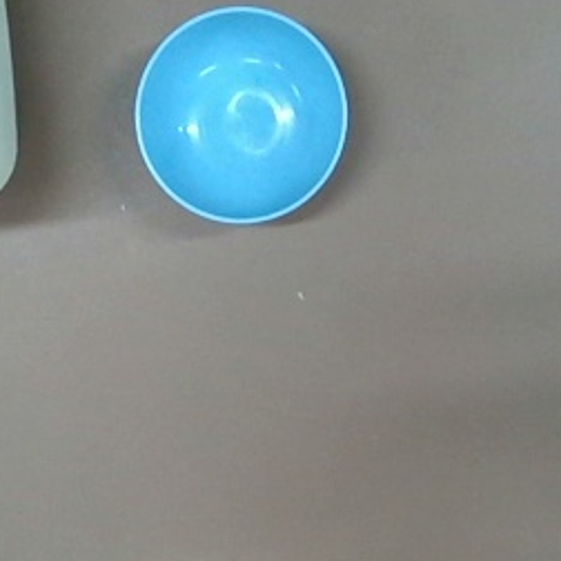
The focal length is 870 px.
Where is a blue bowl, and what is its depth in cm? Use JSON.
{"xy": [241, 103], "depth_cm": 57.8}
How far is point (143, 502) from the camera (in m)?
0.641
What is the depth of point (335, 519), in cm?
64.2
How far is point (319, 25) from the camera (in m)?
0.591
